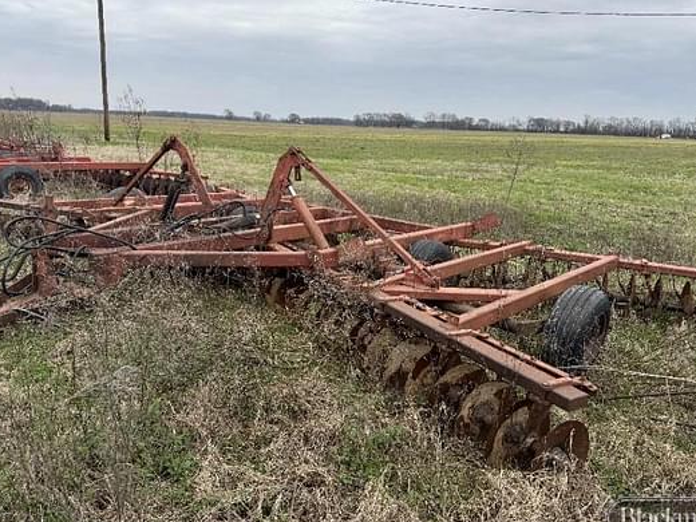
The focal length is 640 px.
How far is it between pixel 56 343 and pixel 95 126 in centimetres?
4101

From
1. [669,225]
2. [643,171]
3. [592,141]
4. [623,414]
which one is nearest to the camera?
[623,414]

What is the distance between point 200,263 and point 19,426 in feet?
5.70

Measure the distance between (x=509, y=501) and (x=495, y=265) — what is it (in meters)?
3.47

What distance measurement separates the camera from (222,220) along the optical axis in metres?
5.50

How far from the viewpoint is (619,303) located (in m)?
5.38

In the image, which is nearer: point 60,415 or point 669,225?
point 60,415

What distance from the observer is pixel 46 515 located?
97.1 inches

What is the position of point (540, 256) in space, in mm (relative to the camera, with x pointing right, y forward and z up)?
(1583, 5327, 39)

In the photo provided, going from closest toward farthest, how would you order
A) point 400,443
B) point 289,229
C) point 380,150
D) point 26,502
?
1. point 26,502
2. point 400,443
3. point 289,229
4. point 380,150

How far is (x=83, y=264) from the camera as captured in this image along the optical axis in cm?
434

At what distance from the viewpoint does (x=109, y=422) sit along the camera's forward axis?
301 centimetres

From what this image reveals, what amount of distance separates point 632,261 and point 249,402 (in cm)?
326

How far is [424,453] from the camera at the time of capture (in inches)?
116

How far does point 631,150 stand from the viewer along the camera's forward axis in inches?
1935

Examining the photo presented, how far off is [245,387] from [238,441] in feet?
1.38

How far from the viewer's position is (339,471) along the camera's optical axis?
286 centimetres

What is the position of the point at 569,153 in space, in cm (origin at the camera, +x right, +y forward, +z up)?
(1489, 4345, 725)

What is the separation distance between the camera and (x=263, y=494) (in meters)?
2.66

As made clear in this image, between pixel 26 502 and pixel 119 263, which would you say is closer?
pixel 26 502

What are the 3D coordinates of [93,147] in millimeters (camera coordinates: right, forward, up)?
(-8840, 21933, 3921)

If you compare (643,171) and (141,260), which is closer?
(141,260)

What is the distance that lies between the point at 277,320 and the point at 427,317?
1.42 meters
